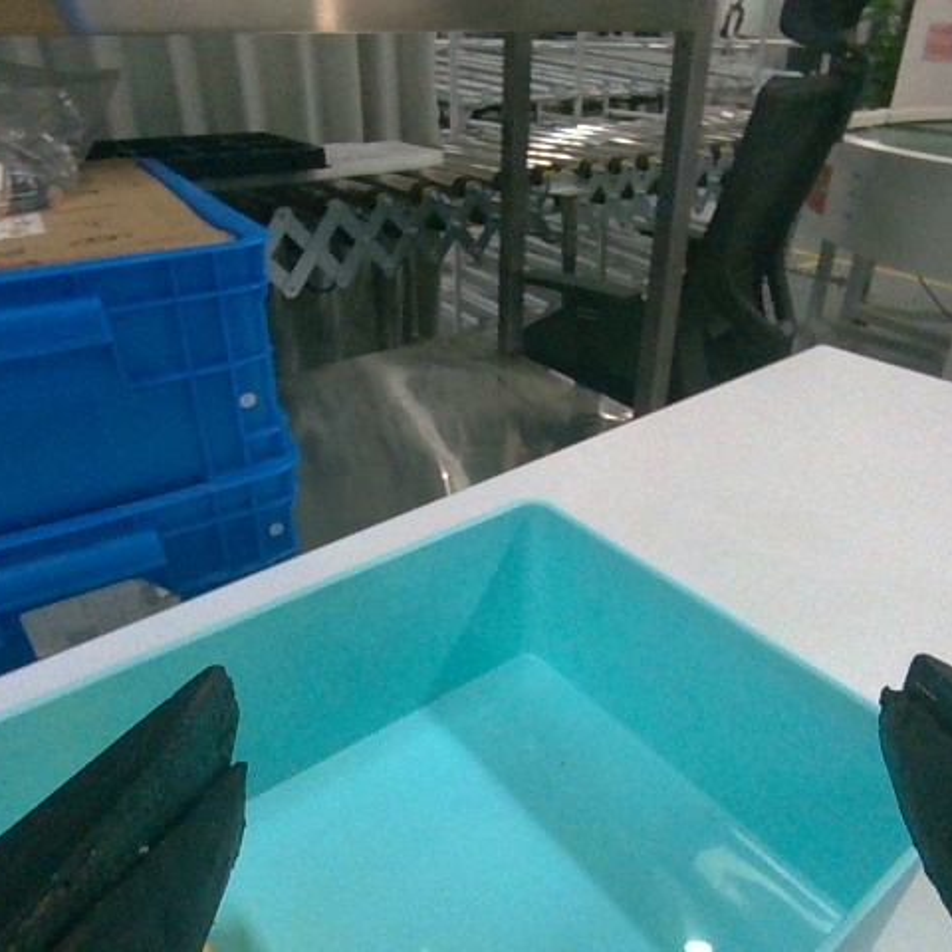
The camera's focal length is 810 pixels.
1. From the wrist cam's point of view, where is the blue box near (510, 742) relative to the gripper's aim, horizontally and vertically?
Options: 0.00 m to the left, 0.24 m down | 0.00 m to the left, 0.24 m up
0.00 m to the left, 0.24 m down
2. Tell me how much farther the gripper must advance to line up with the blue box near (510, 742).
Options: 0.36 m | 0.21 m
0.21 m
